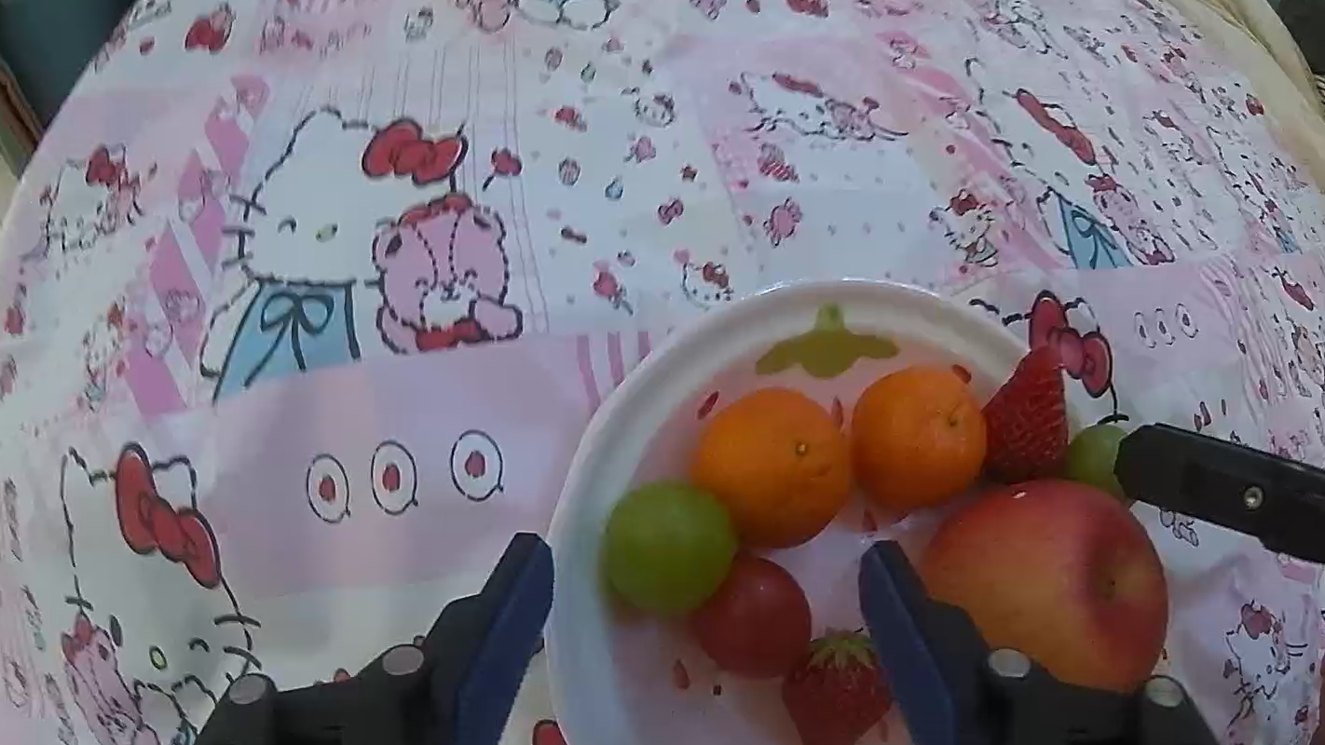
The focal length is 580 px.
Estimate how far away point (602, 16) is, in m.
0.230
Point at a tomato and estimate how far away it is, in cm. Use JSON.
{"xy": [749, 625], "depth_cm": 13.6}
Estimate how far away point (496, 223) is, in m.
0.171
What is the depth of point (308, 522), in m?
0.128
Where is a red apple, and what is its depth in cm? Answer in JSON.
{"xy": [1060, 578], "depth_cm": 11.1}
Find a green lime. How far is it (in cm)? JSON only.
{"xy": [672, 541], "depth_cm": 13.0}
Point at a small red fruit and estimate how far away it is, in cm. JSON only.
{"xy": [838, 692], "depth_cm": 13.3}
